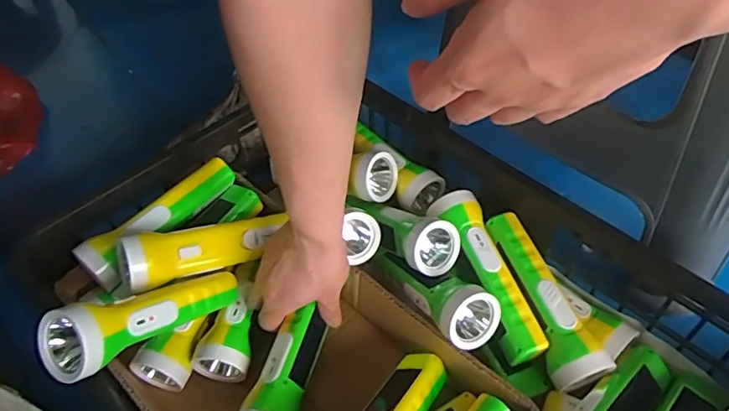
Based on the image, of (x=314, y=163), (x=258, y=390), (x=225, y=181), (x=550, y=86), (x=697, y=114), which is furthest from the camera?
(x=225, y=181)

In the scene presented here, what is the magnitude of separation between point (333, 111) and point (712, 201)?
344mm

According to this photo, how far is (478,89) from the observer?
0.804 ft

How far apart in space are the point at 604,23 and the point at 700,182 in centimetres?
32.7

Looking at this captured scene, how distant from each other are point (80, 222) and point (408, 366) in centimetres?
34.2

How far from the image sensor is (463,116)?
0.928 ft

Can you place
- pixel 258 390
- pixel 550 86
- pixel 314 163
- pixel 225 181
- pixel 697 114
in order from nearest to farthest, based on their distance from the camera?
pixel 550 86 < pixel 314 163 < pixel 697 114 < pixel 258 390 < pixel 225 181

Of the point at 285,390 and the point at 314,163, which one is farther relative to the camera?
the point at 285,390

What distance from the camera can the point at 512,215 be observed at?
1.711ft

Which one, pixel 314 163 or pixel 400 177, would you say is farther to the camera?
pixel 400 177

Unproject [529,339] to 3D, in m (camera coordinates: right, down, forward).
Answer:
(0.141, 0.115, 0.456)

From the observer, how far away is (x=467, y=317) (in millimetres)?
467

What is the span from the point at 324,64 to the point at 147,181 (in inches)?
12.73

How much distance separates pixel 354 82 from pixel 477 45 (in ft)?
0.400

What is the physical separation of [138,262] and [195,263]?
1.96 inches

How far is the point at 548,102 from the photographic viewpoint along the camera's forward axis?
0.787 ft

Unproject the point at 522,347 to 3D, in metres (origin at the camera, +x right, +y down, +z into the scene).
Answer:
(0.135, 0.121, 0.455)

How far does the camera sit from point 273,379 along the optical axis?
1.530 feet

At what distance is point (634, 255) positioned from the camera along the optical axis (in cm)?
45.8

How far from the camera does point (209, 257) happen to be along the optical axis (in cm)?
49.6

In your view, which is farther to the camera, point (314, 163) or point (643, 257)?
point (643, 257)

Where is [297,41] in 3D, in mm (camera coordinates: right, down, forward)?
(-36, -88, 287)

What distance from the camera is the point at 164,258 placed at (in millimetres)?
472
